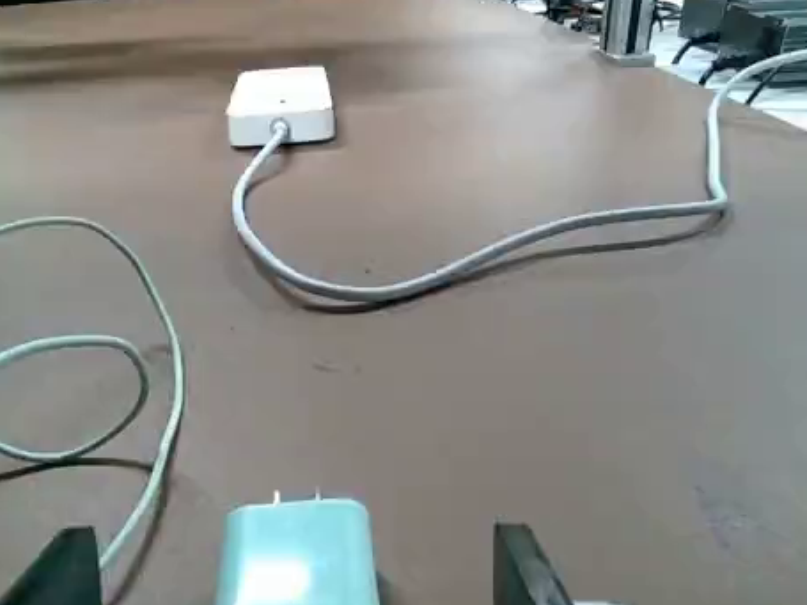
forward distance from the gripper tips along the gripper's pointing direction to the charger at (300, 600) = 0.3 in.
Up or down in image to aim the fingers at the charger at (300, 600) = Down.
